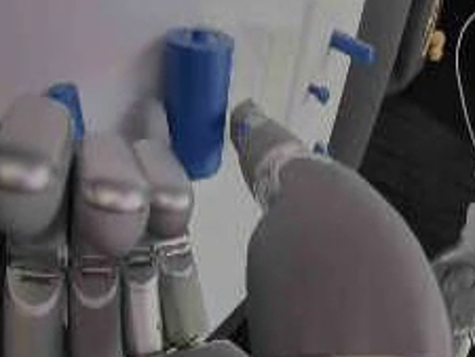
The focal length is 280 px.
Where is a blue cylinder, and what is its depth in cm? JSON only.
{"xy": [197, 64], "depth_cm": 11.7}
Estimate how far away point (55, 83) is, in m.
0.102
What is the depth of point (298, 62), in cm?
22.2
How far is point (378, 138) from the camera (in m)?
1.749
